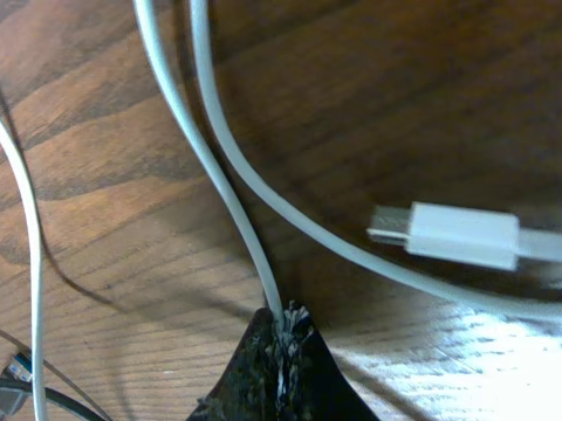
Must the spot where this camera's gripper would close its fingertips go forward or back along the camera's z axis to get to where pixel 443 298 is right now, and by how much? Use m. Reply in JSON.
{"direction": "back", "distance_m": 0.017}

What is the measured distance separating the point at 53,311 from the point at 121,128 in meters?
0.09

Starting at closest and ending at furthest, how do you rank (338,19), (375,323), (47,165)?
(338,19), (375,323), (47,165)

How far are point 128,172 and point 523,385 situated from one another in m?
0.10

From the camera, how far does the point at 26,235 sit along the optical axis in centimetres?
12.9

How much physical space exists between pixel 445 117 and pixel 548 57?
1.6 centimetres

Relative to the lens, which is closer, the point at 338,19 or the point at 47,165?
the point at 338,19

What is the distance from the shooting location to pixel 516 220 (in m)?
0.07

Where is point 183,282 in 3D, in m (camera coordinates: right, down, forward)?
(-0.028, 0.020, 0.107)

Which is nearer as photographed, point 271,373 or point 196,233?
point 271,373

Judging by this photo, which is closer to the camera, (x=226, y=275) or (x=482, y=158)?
(x=482, y=158)

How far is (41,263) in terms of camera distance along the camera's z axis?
13.2 centimetres

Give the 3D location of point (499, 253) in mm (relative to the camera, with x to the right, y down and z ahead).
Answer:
(38, 7, 67)

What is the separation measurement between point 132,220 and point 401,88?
7.7 cm

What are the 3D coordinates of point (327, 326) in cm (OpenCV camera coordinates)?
(1.1, 2.9, 9.3)

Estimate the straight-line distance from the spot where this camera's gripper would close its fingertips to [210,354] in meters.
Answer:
0.03

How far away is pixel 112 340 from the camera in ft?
0.44

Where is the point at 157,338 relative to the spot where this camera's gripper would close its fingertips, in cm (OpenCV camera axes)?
(-3.8, 0.7, 2.8)

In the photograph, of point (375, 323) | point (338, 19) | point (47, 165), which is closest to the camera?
point (338, 19)

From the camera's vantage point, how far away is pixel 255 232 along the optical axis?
91mm

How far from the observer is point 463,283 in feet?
0.25

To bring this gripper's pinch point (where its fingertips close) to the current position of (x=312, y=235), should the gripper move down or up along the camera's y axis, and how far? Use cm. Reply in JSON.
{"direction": "up", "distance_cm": 2.9}

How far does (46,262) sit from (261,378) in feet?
0.34

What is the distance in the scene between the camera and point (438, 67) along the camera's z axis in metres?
0.06

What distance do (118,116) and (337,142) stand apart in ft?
0.18

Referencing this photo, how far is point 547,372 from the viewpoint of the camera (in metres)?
0.08

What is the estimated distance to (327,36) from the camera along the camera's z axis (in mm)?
67
